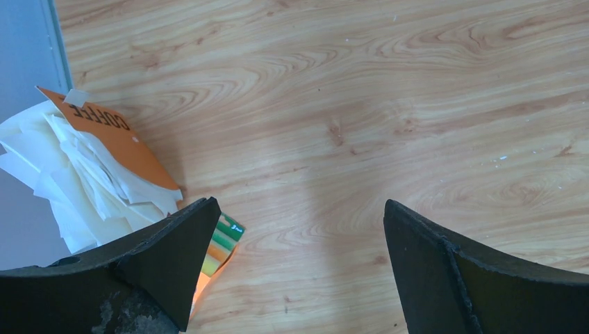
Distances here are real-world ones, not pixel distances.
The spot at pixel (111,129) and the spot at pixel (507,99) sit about 47.0 centimeters from each other.
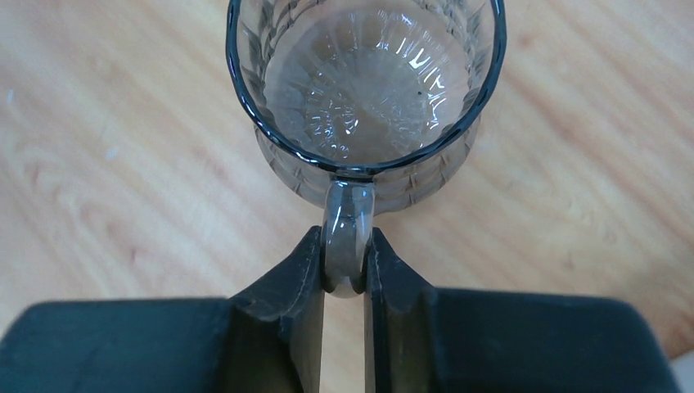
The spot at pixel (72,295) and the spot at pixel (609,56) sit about 32.5 centimeters from each other.
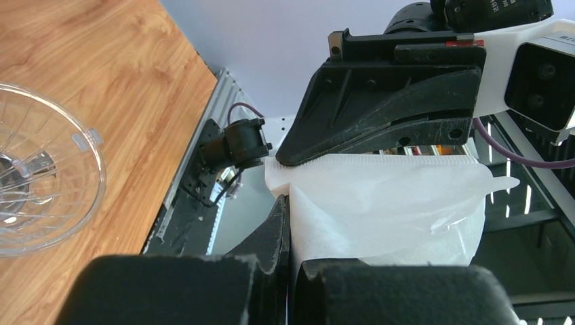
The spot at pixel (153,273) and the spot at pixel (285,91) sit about 84.6 centimeters from each other.
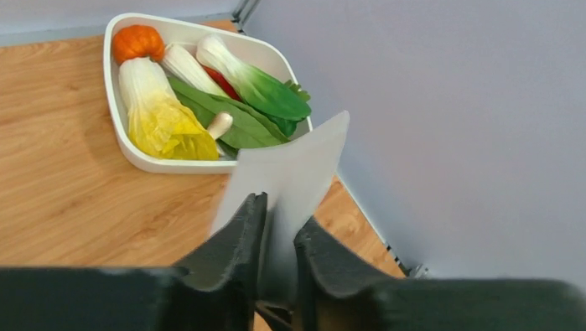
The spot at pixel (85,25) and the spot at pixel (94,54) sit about 6.5 centimeters from each other.
